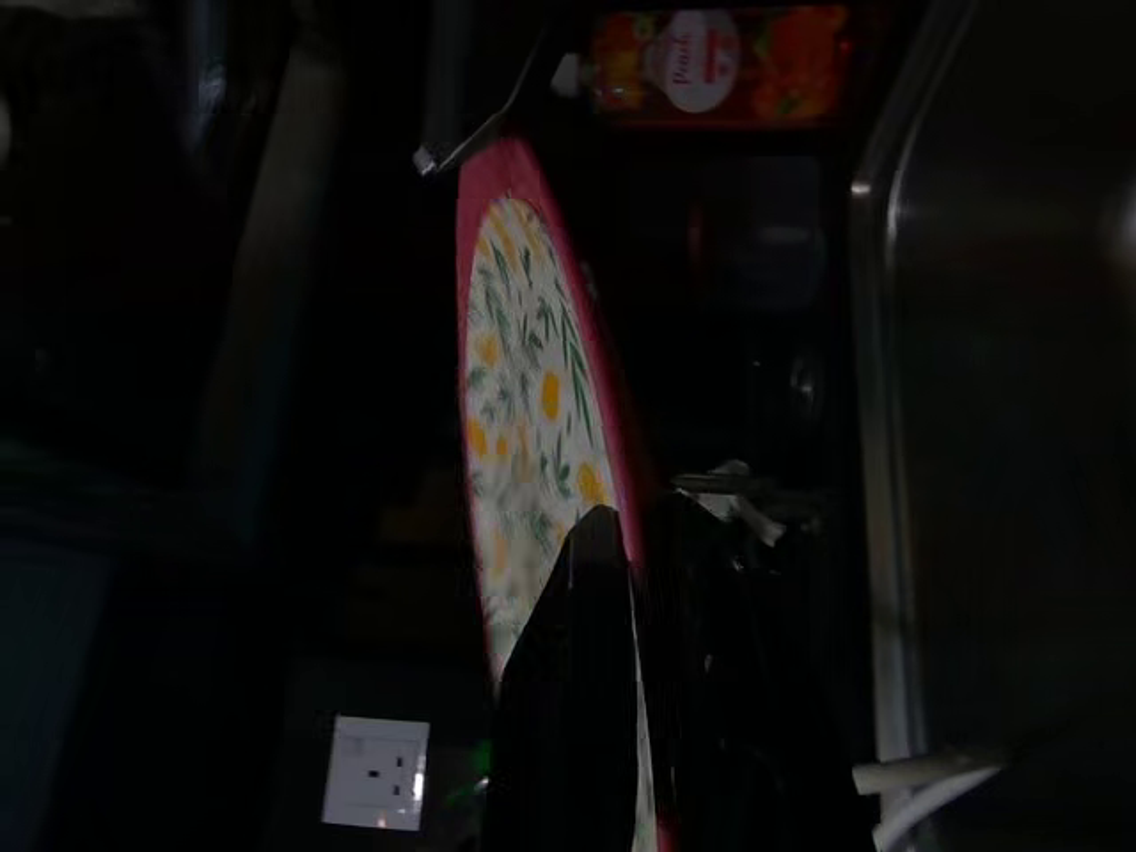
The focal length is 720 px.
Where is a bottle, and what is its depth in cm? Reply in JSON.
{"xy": [742, 70], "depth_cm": 58.7}
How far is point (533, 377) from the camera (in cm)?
18.2
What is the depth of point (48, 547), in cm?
53.0
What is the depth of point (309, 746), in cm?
60.8
